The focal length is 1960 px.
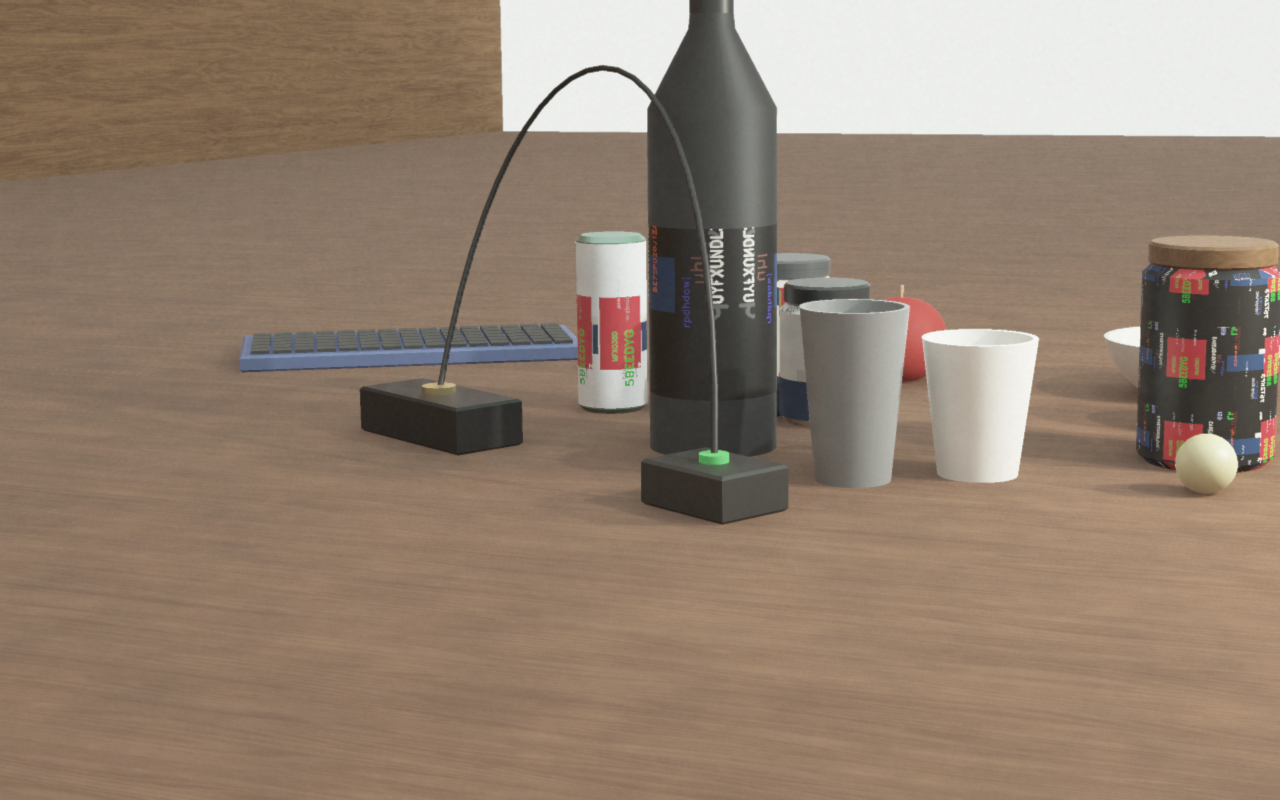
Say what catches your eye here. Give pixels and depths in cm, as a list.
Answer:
- ball (1206, 463): 118.5 cm
- jar (1209, 347): 124.2 cm

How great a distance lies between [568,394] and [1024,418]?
0.44m

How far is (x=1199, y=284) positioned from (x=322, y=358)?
2.567 feet

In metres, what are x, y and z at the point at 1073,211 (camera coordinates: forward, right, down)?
(3.196, 0.707, -0.307)

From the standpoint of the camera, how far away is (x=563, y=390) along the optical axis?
1.59 metres

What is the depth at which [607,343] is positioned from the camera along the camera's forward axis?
4.831ft

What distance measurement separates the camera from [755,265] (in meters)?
1.31

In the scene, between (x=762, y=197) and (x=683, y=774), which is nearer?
(x=683, y=774)

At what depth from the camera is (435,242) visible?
2.80m

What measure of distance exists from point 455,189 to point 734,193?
8.507ft

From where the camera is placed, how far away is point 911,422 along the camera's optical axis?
4.725 ft

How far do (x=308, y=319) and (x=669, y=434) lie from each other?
30.97 inches

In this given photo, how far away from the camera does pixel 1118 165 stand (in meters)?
4.35

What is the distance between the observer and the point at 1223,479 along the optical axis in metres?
1.19

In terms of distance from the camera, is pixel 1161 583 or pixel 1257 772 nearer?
pixel 1257 772

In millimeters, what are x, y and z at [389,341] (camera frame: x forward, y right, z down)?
(1748, -223, -52)

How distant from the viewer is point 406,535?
1123 millimetres

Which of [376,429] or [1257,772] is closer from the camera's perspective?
[1257,772]
